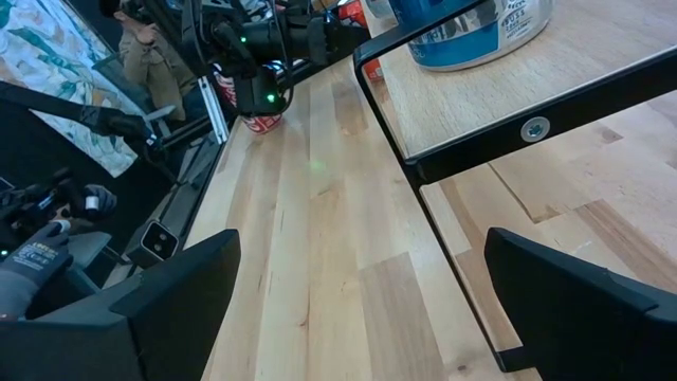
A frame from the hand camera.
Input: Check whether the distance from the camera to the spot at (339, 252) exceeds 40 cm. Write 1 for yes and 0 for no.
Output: 0
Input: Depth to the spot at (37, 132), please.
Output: 218.9 cm or so.
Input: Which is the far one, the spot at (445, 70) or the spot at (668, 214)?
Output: The spot at (668, 214) is the more distant one.
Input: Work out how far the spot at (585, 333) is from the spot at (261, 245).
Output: Around 33.8 cm.
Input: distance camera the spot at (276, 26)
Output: It's roughly 45.5 cm from the lens.
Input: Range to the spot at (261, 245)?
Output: Estimated at 37.8 cm.
